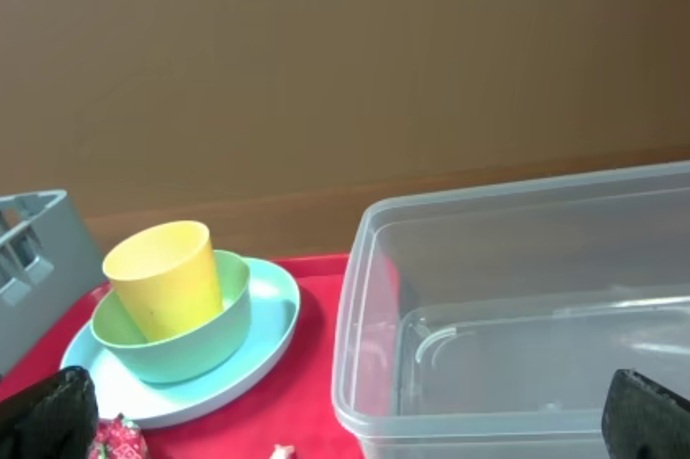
fingertip plane to the red tray at (211, 453) (mm): 152
distance from fingertips to the yellow cup at (161, 267) (mm): 296
the red tray at (211, 453) lateral side: left
distance from fingertips to the small pale blue bowl at (167, 361) (mm): 293
